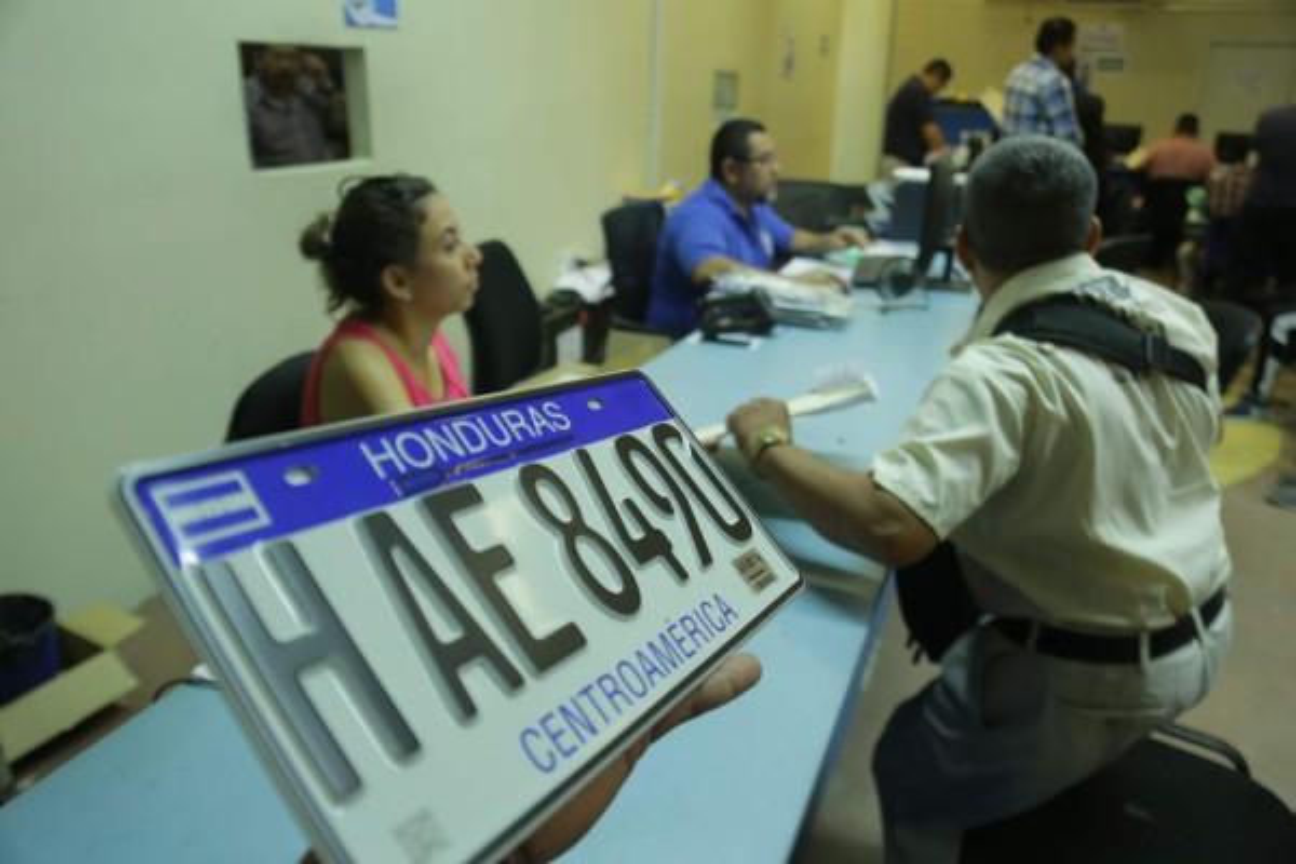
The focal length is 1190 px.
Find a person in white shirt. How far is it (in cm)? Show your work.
Pixel: (1033, 519)
Edge pixels: (1014, 811), (1059, 143)
Apparent size = √((1059 - 1014)² + (811 - 143)²) = 670 px
Physical size ≈ 95.9 cm
Depth = focal length × physical size / apparent size = 1190 × 95.9 / 670 = 170.3 cm
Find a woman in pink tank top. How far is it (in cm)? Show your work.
Pixel: (387, 301)
Edge pixels: (372, 413), (405, 176)
Apparent size = √((405 - 372)² + (413 - 176)²) = 239 px
Physical size ≈ 43.8 cm
Depth = focal length × physical size / apparent size = 1190 × 43.8 / 239 = 218.1 cm
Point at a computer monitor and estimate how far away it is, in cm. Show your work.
Pixel: (936, 219)
Edge pixels: (923, 279), (945, 158)
Apparent size = √((945 - 923)² + (279 - 158)²) = 123 px
Physical size ≈ 35.0 cm
Depth = focal length × physical size / apparent size = 1190 × 35.0 / 123 = 338.6 cm
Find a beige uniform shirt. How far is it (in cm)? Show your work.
Pixel: (1072, 463)
Edge pixels: (999, 290), (1137, 627)
Apparent size = √((1137 - 999)² + (627 - 290)²) = 364 px
Physical size ≈ 50.5 cm
Depth = focal length × physical size / apparent size = 1190 × 50.5 / 364 = 165.1 cm
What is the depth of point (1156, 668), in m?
1.69
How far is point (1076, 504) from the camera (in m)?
1.62
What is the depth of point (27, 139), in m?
2.30
